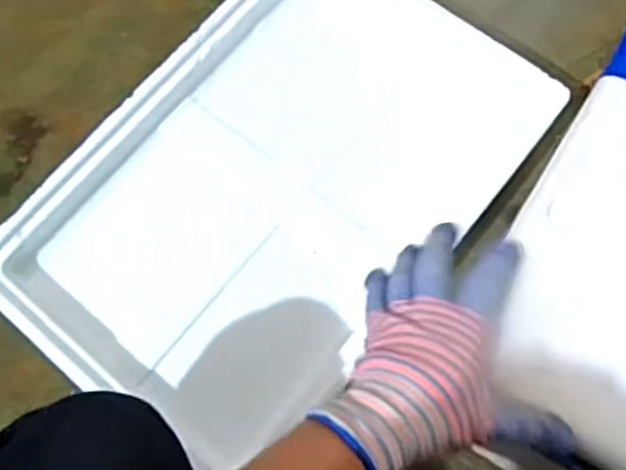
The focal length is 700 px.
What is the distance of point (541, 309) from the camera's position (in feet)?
1.46

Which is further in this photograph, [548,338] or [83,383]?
[83,383]

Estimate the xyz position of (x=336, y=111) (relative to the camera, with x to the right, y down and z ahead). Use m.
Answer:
(0.024, -0.136, 0.767)

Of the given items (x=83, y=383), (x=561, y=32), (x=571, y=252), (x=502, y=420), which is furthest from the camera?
(x=561, y=32)

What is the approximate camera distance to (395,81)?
0.77 meters

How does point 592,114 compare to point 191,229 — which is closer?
point 592,114

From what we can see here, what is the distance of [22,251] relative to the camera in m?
0.69

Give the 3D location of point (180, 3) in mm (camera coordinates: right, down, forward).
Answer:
(-161, -280, 831)

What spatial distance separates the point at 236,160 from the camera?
2.466 ft

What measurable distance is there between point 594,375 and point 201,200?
43.6 centimetres

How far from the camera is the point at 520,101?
731 mm

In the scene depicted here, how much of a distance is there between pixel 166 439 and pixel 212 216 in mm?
284

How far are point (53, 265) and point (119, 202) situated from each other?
92mm

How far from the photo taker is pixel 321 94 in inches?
30.45

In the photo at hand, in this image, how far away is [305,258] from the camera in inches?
28.45

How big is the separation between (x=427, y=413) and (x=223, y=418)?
331 mm

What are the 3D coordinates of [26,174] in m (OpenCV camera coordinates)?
(-0.322, -0.068, 0.768)

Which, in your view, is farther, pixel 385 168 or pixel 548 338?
pixel 385 168

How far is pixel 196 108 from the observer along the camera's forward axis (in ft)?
2.51

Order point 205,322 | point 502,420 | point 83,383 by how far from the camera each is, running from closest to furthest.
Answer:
point 502,420
point 83,383
point 205,322

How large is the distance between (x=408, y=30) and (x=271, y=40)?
0.500ft

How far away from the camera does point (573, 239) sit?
461mm

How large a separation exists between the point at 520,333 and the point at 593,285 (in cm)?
5.4
